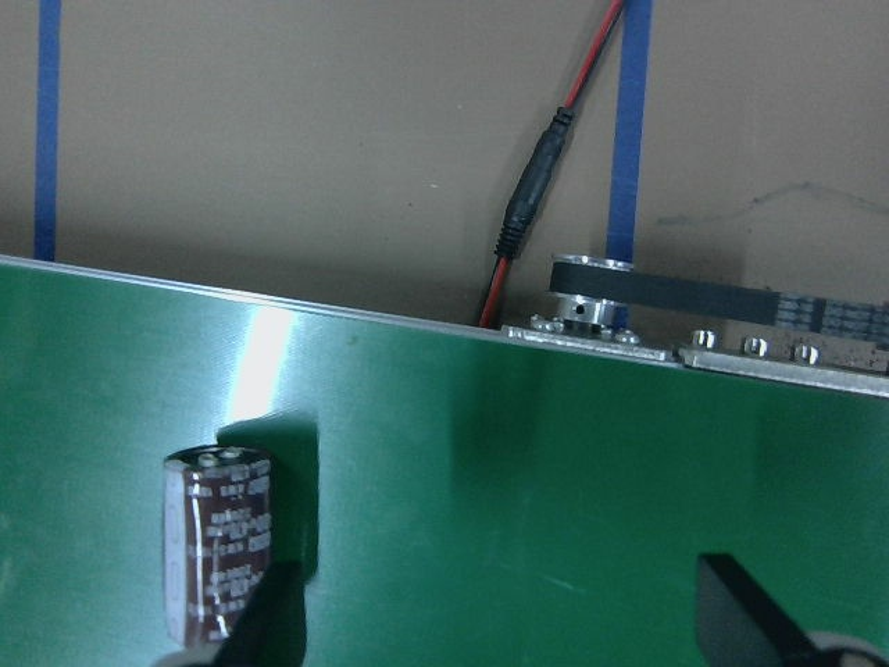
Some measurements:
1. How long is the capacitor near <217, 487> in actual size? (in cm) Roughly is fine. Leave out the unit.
6
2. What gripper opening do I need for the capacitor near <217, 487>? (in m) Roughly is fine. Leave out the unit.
0.03
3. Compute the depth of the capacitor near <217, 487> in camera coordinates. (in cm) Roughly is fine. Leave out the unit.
18
